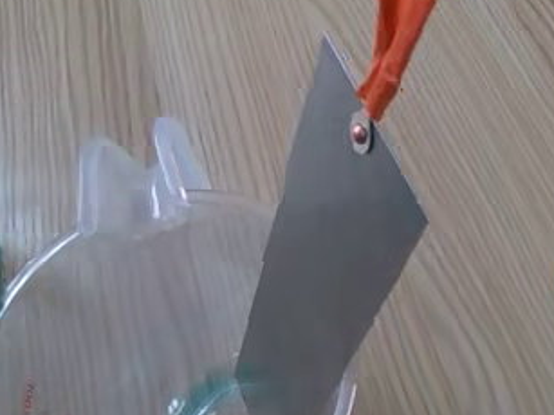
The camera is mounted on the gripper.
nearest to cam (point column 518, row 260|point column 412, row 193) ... point column 412, row 193
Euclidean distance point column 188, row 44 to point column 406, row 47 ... 25 centimeters
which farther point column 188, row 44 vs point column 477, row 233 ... point column 188, row 44
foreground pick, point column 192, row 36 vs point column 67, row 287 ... point column 67, row 287
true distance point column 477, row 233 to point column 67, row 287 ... 15 centimeters
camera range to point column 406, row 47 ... 11 centimeters
